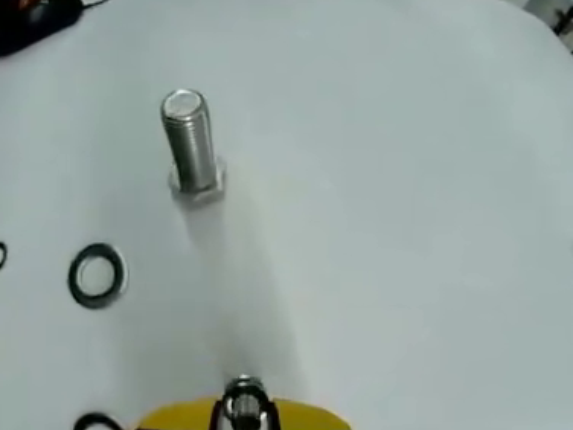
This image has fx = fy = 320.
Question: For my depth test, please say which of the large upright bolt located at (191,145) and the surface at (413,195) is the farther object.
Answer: surface at (413,195)

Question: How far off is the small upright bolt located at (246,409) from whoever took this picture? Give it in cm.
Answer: 10.4

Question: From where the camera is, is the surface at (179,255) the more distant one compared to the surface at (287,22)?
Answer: Nope

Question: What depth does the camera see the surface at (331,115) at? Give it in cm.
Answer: 20.9

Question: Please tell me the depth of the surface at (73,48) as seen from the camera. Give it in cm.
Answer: 21.4

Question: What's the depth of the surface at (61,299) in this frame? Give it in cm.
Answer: 13.6

